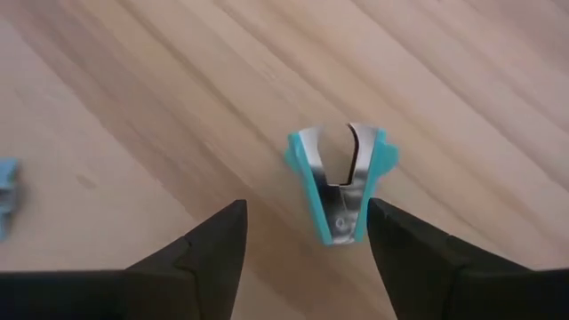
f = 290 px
[request] does the gripper need to shift right to line up with the teal staple remover at (339, 200)
Return a boolean.
[reply] True
[request] How far ahead of the fingertips, along the approach axis, is the teal staple remover at (339, 200) in centimetres? No need to be exact.
[reply] 2
